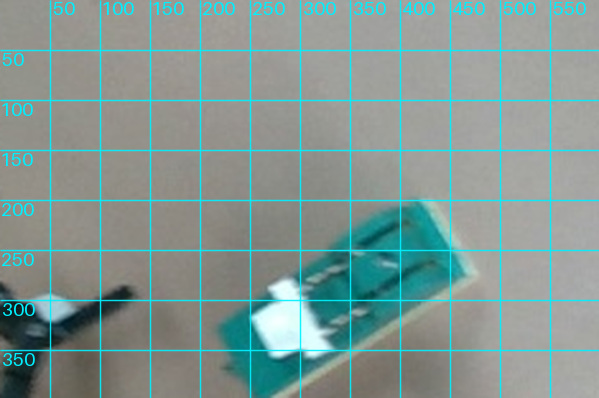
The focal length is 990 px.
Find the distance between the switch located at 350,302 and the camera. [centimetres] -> 45.9 centimetres or so.
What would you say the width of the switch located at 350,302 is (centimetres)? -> That'd be about 4.6 centimetres.
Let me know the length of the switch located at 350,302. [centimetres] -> About 12.4 centimetres, I think.
